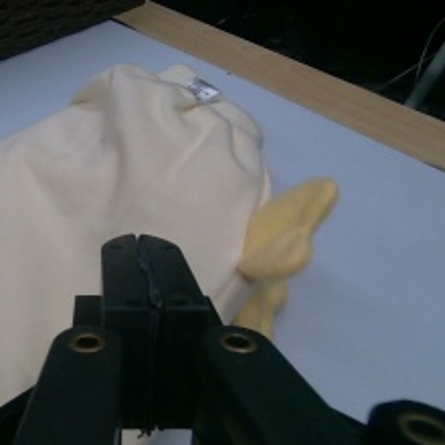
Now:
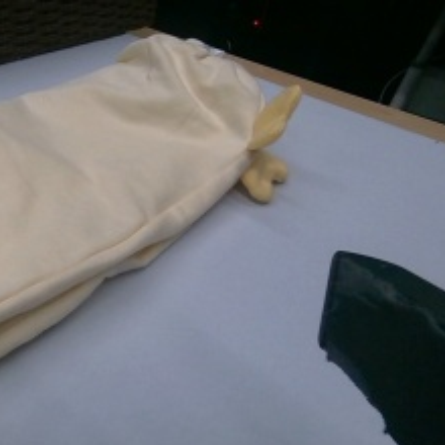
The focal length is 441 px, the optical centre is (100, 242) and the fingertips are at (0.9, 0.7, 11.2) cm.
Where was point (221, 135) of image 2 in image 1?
[198, 247]
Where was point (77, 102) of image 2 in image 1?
[3, 180]
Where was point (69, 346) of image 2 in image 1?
out of view
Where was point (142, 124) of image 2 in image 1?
[89, 220]
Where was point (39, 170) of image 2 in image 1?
out of view
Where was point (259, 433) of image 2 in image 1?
out of view
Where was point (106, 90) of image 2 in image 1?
[44, 159]
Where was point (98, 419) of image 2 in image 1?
out of view
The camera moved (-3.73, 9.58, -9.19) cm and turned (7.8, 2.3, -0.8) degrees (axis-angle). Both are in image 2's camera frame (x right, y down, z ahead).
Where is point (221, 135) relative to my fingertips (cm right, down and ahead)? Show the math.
In image 1: (198, 247)
Lens distortion: small
Corrected for the turn = (198, 247) rotated by (-7.8, -2.3, 0.8) degrees = (180, 308)
Parallax in y = 308 − 135 = 173 px
Pixels from centre = 308 − 242 = 66 px
Depth = (focal length × move down − pixels from centre × move ahead) ÷ parallax = (441 × 9.58 − 66 × (-9.19)) ÷ 173 = (4224.78 − (-606.54)) ÷ 173 = 4831.32 ÷ 173 = 27.9 cm
Right of the camera = (x − centre x) × depth ÷ focal length = (221 − 100) × 27.9 ÷ 441 = 7.7 cm
Down from the camera = (y − centre y) × depth ÷ focal length = (135 − 242) × 27.9 ÷ 441 = -6.8 cm
From the fingertips = (right, down, depth) − fingertips = (7.7, -6.8, 27.9) − (0.9, 0.7, 11.2) = (6.8, -7.5, 16.7) cm
Between the fingers? no
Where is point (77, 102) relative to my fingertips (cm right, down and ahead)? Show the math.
In image 1: (3, 180)
Lens distortion: small
Corrected for the turn = (3, 180) rotated by (-7.8, -2.3, 0.8) degrees = (-14, 239)
Parallax in y = 239 − 102 = 137 px
Pixels from centre = 239 − 242 = -3 px
Depth = (focal length × move down − pixels from centre × move ahead) ÷ parallax = (441 × 9.58 − (-3) × (-9.19)) ÷ 137 = (4224.78 − 27.57) ÷ 137 = 4197.21 ÷ 137 = 30.6 cm
Right of the camera = (x − centre x) × depth ÷ focal length = (77 − 100) × 30.6 ÷ 441 = -1.6 cm
Down from the camera = (y − centre y) × depth ÷ focal length = (102 − 242) × 30.6 ÷ 441 = -9.7 cm
From the fingertips = (right, down, depth) − fingertips = (-1.6, -9.7, 30.6) − (0.9, 0.7, 11.2) = (-2.5, -10.4, 19.4) cm
Between the fingers? no
